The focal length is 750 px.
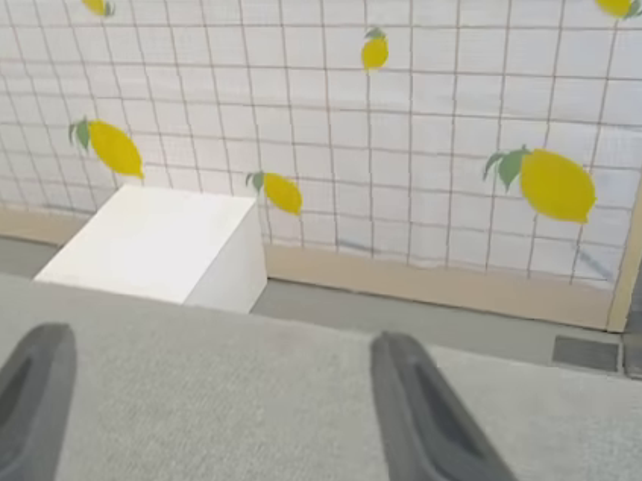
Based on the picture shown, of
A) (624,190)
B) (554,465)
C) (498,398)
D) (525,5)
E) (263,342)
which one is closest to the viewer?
(554,465)

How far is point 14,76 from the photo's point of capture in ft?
3.413

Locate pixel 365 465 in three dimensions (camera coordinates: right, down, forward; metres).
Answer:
(0.023, 0.116, 0.391)

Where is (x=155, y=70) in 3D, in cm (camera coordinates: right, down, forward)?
(-21.1, -21.9, 96.2)

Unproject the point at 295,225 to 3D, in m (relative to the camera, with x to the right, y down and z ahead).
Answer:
(-0.035, -0.020, 1.040)

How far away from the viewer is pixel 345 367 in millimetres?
463

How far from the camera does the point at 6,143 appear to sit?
112.7 cm

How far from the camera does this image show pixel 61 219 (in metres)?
1.191

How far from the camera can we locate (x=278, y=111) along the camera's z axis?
0.943m

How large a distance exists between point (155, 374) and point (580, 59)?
0.561m

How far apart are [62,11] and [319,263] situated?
482mm

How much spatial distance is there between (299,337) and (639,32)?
49.2cm

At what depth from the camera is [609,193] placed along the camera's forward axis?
875 millimetres

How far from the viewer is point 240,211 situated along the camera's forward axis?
1016mm

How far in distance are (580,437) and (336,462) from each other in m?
0.126

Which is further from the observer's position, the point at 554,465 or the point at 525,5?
the point at 525,5

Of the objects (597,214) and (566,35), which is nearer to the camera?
(566,35)

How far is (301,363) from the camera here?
1.526 feet

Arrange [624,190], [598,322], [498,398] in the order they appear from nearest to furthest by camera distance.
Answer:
[498,398]
[624,190]
[598,322]

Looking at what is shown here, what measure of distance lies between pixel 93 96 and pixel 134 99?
6.7 cm

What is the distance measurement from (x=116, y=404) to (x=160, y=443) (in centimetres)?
4.5

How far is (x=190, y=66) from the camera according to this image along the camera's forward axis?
944 millimetres

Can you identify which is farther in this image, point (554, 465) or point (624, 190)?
point (624, 190)
